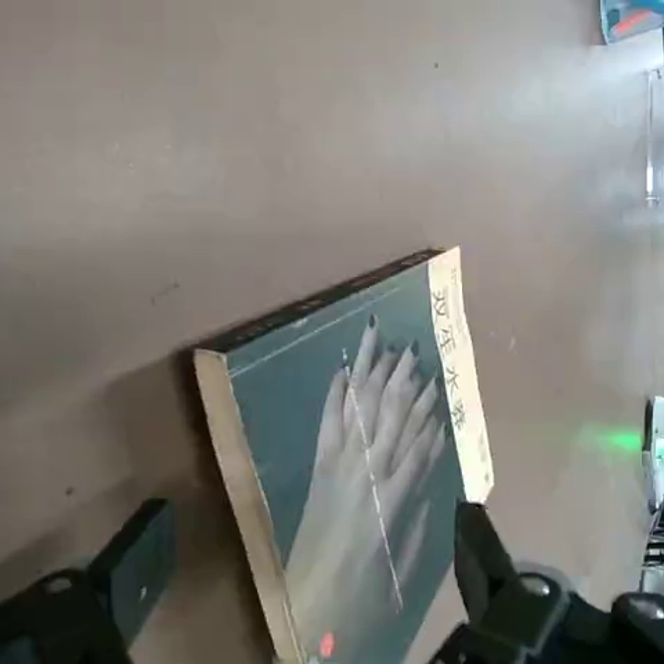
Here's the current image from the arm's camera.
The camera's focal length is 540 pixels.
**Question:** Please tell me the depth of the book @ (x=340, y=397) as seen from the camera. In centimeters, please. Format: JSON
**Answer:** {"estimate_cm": 21.1}

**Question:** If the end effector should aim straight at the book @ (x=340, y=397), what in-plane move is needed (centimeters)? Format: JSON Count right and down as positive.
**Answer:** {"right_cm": 0.5, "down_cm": -2.1}

